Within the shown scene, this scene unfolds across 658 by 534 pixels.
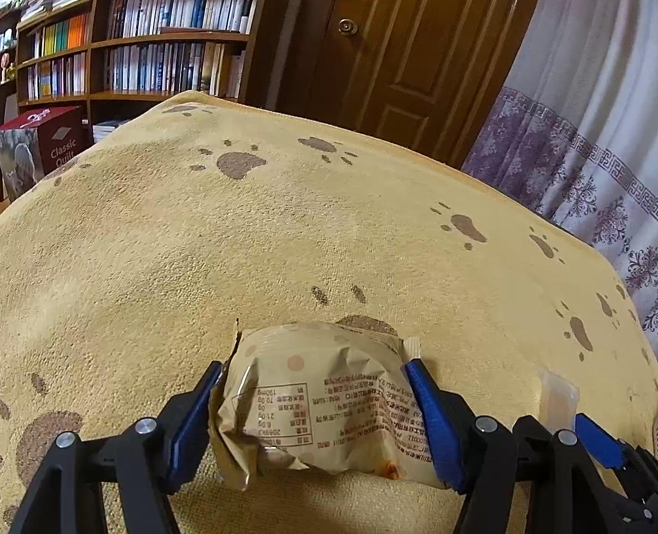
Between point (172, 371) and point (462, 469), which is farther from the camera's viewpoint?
point (172, 371)

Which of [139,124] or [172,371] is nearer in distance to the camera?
[172,371]

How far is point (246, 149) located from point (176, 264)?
5.70 inches

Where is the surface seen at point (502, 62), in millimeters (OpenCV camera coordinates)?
(683, -813, 837)

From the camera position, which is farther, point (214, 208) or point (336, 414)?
point (214, 208)

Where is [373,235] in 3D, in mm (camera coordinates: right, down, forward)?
(34, -24, 225)

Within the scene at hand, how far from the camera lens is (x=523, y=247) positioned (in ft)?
0.99

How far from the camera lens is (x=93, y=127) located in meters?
0.99

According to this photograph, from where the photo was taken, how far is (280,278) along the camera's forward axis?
0.17m

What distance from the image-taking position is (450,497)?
105 millimetres

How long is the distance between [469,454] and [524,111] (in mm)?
1004

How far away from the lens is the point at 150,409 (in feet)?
0.32

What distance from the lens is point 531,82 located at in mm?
645

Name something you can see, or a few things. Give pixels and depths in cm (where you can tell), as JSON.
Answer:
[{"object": "bar", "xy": [558, 401], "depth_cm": 16.0}, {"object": "yellow paw-print cloth", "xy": [270, 236], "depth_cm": 18.8}, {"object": "tan snack packet", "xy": [319, 403], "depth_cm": 8.3}, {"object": "red box", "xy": [44, 148]}, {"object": "wooden door", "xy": [418, 44], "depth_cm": 88.4}]

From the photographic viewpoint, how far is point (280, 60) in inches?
38.86

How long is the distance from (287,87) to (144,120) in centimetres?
100.8

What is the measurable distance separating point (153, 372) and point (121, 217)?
0.365ft

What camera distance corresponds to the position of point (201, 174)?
21.1 centimetres
